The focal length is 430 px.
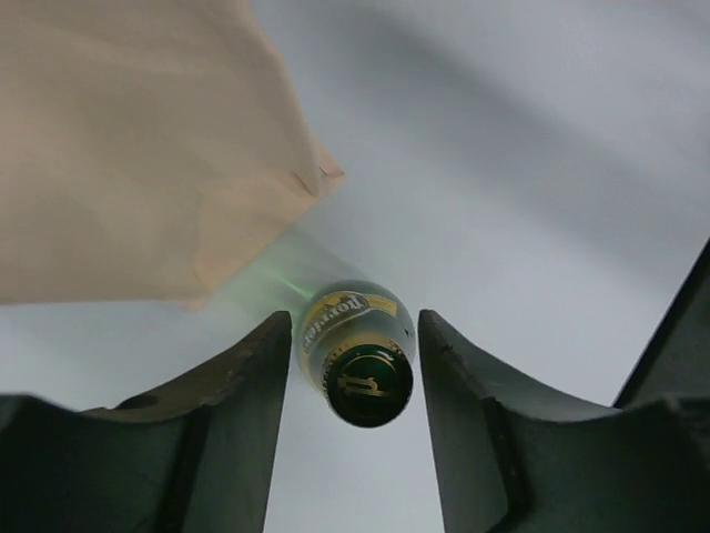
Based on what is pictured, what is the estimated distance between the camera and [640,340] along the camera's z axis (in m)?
0.322

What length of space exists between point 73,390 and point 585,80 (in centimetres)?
43.6

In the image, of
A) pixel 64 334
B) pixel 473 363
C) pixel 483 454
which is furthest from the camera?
pixel 64 334

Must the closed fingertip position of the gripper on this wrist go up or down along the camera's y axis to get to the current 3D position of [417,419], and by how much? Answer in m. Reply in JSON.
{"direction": "down", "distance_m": 0.090}

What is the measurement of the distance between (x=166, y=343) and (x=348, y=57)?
24.5 centimetres

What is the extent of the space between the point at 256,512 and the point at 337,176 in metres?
0.247

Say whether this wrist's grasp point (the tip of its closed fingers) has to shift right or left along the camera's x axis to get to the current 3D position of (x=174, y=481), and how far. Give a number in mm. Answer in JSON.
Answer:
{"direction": "left", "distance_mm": 23}

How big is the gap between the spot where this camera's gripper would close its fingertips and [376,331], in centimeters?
1.4

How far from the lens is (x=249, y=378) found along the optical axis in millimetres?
92

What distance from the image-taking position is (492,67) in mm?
324

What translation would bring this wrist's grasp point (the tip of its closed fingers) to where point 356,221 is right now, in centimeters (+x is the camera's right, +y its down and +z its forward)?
(0.0, -5.3, 16.5)

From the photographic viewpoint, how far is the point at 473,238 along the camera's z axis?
0.318 m

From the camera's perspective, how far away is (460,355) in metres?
0.101

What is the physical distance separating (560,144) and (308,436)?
284mm

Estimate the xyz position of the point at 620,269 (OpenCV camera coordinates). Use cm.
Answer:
(19.7, 0.0, 32.3)

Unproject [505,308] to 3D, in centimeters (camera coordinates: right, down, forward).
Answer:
(10.7, 2.8, 31.8)

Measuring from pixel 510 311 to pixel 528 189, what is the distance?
92mm

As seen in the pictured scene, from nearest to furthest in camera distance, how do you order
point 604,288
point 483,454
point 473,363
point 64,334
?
1. point 483,454
2. point 473,363
3. point 64,334
4. point 604,288

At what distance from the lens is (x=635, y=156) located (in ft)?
1.072

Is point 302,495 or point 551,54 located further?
point 551,54

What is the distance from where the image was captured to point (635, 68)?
32.9 cm

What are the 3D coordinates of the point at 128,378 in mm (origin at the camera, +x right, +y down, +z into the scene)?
(-162, 76, 302)

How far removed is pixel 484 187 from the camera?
1.050ft

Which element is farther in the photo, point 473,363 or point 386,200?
point 386,200

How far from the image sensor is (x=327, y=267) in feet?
1.024

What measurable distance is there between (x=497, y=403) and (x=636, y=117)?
34.6cm
